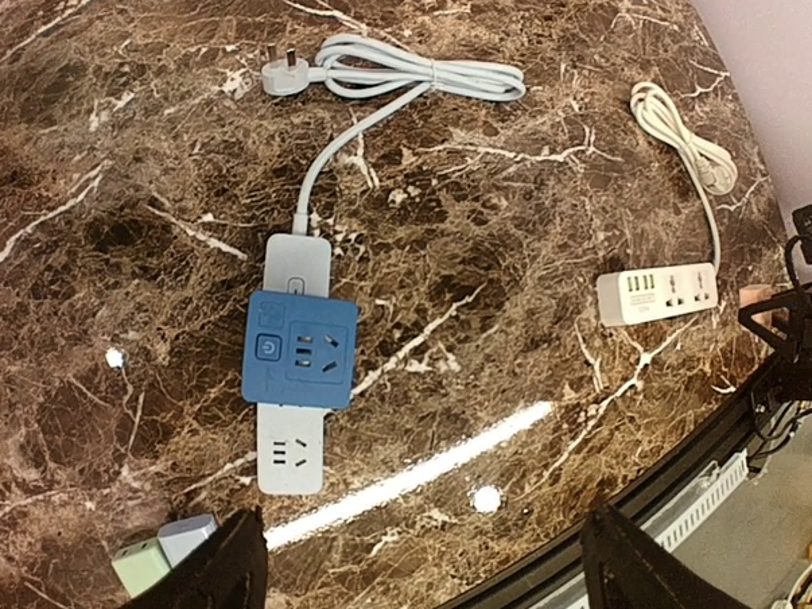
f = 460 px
Q1. Which way, right or left, should the white power strip at pixel column 660, row 293 be shifted to be centred horizontally in the image?
[A] left
[B] right
A1. A

Q2. So in this frame, is the gripper off to the left or the right of the blue cube socket at pixel column 300, row 337?
[A] right
[B] left
A2. A

Q3. Quick one: is the white power strip at pixel column 660, row 293 farther from the lens than the blue cube socket at pixel column 300, row 337, or closer?
[A] closer
[B] farther
A3. B

